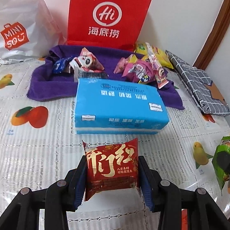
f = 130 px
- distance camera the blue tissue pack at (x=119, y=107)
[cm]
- Roughly 18.5 cm from the viewpoint.
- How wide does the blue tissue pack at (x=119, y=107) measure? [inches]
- 3.7 in, roughly.
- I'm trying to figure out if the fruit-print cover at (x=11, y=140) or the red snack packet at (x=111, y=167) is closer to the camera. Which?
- The red snack packet sits closer.
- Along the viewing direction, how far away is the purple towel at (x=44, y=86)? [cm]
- Approximately 21.4 cm.
